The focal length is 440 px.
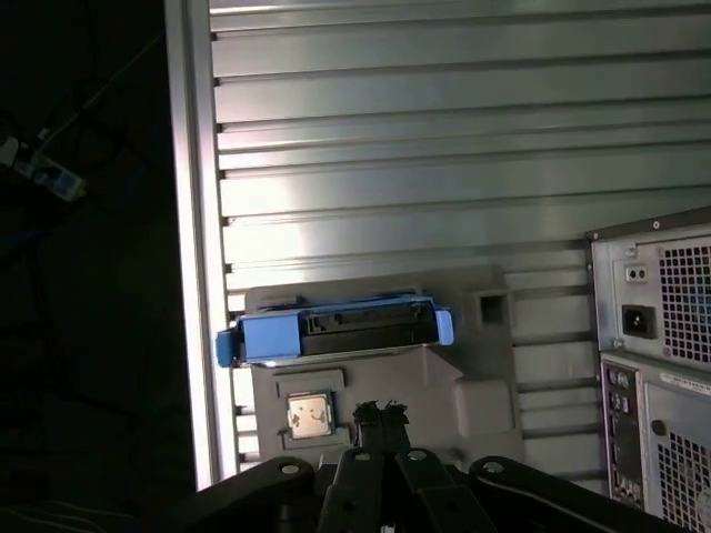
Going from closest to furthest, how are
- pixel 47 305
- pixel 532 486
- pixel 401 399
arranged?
pixel 532 486 < pixel 401 399 < pixel 47 305

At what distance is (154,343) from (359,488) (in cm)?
121.2

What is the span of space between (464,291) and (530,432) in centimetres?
13.5

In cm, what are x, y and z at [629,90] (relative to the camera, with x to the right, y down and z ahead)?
(24.0, -15.8, 37.9)

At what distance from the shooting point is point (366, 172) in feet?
1.224

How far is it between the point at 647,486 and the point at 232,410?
0.320m

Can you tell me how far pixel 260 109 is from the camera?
1.219ft

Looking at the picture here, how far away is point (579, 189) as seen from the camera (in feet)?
1.237

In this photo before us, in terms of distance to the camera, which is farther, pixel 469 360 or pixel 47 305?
pixel 47 305

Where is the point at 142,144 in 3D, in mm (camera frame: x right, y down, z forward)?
(-576, -344, 1183)

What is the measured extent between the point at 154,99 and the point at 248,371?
1091mm

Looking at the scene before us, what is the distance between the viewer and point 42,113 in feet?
3.835

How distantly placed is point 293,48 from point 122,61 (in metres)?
1.072

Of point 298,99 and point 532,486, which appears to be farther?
point 298,99

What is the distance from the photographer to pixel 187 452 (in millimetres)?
1172

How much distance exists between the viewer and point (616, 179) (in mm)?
378

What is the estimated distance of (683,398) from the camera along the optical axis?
275 mm

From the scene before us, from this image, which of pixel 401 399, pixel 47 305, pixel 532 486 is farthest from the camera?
pixel 47 305

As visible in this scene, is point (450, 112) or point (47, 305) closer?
point (450, 112)

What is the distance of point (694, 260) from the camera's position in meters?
0.278

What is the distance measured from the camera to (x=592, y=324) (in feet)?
1.228

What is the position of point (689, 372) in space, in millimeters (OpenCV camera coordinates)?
(212, 64, 275)

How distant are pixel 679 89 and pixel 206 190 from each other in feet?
1.377
